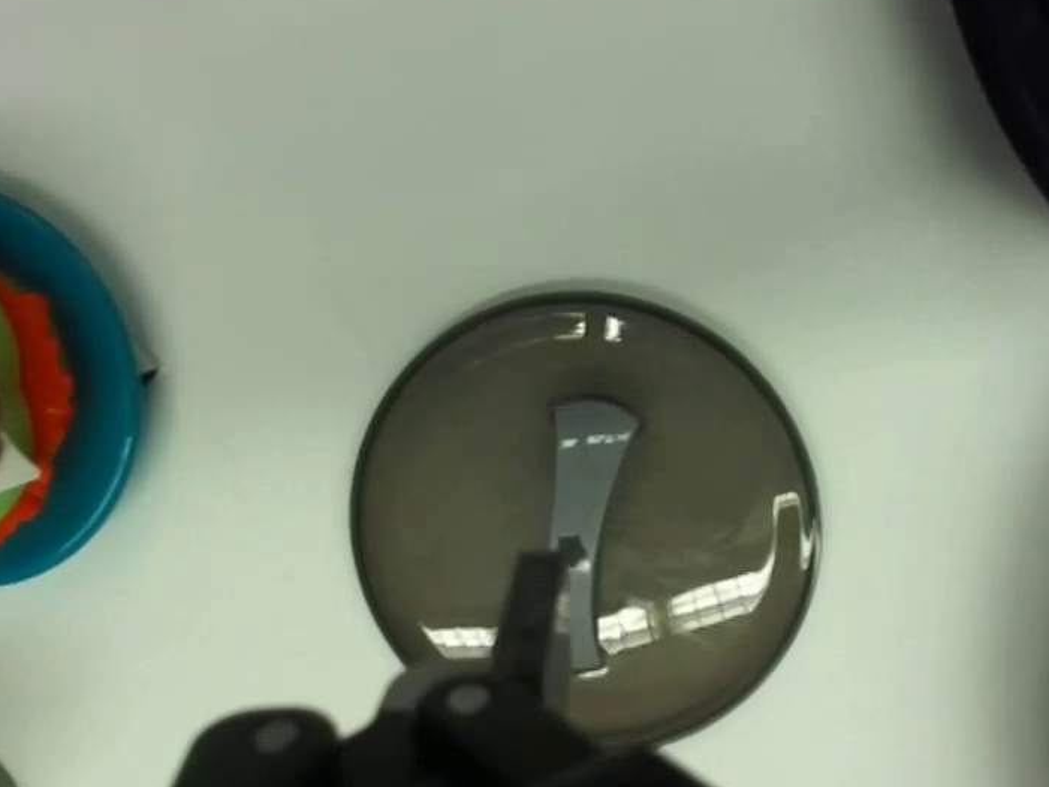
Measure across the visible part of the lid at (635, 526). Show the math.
True size ≈ 11.2 cm
Edge pixels: (374, 420), (807, 596)
Apparent size = sqrt((807 - 374)^2 + (596 - 420)^2) = 467 px
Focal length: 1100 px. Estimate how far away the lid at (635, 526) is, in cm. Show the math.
Depth = focal length * true size / apparent size = 1100 * 11.2 / 467 = 26.4 cm
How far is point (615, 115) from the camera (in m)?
0.25
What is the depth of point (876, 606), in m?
0.26
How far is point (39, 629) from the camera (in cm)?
28.4
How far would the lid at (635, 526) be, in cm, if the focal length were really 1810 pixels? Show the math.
Depth = focal length * true size / apparent size = 1810 * 11.2 / 467 = 43.4 cm
